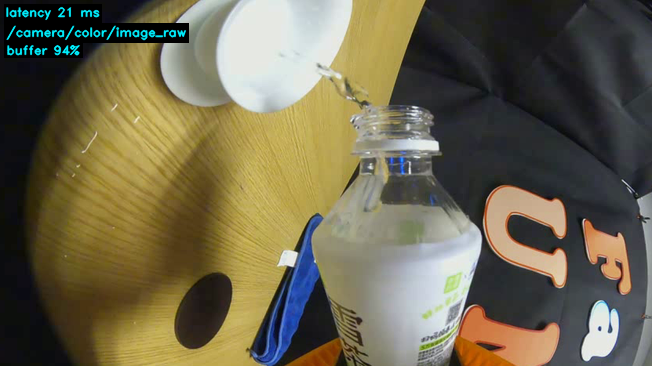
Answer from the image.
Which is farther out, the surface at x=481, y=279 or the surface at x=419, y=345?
The surface at x=481, y=279.
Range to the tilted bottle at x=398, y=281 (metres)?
Roughly 0.063 metres.
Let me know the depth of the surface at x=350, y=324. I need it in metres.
Roughly 0.077 metres.
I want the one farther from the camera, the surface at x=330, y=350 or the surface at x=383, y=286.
The surface at x=330, y=350.
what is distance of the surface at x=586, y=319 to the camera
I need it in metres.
Roughly 0.295 metres.
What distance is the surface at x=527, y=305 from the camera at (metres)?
Roughly 0.371 metres.
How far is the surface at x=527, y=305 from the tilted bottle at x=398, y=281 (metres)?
Roughly 0.599 metres.
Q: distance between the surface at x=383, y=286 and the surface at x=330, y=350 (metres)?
Roughly 0.079 metres.
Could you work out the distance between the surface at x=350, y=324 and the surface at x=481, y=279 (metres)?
Roughly 0.513 metres.
